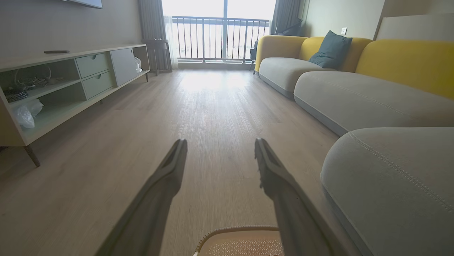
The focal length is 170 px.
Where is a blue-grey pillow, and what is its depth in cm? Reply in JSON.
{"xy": [328, 58], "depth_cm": 160.8}
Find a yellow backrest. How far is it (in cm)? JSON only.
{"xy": [413, 63], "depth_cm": 103.4}
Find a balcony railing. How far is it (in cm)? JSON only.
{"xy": [215, 38], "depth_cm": 312.0}
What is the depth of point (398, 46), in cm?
112.4
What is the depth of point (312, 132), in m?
1.191
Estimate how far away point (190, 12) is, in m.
2.898
